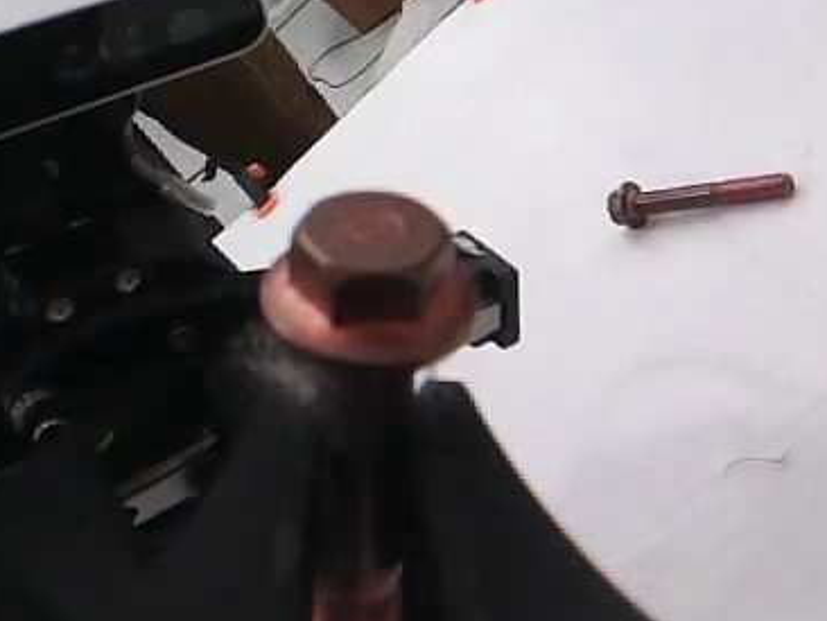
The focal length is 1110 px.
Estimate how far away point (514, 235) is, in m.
0.481
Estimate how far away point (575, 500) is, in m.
0.375
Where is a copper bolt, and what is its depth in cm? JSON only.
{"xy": [631, 206], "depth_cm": 42.5}
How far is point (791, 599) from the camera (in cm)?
30.6
